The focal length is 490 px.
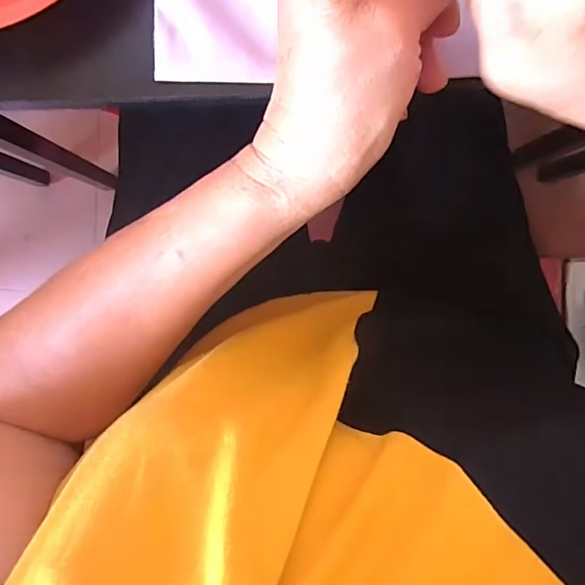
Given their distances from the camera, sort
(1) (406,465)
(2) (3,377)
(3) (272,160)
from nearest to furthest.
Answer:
(1) (406,465), (3) (272,160), (2) (3,377)

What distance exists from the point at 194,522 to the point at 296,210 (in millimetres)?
124

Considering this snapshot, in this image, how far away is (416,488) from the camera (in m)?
0.17

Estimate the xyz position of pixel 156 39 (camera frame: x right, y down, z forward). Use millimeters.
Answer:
(-71, -130, 238)

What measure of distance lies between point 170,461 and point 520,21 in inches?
7.31

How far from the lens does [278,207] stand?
0.670ft

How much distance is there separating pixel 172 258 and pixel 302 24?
0.11m

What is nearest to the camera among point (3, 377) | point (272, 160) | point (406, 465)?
point (406, 465)

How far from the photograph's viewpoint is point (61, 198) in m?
1.05

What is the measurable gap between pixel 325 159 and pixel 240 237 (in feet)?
0.16

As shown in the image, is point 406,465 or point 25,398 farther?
point 25,398

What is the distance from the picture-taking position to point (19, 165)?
811 millimetres

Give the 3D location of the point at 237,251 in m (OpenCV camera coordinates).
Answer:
(-0.026, -0.019, 0.215)

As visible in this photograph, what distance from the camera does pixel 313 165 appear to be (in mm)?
196

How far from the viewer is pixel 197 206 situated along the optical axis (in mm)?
211

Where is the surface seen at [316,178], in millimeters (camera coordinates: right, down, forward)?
(8, -47, 198)

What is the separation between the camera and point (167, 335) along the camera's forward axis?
0.24 meters

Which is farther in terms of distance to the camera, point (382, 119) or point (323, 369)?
point (323, 369)

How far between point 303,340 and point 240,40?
0.15 metres

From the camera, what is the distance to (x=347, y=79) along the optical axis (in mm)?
177

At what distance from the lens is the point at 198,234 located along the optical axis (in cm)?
21.1

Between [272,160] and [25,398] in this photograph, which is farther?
[25,398]

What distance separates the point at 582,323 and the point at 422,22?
452 millimetres
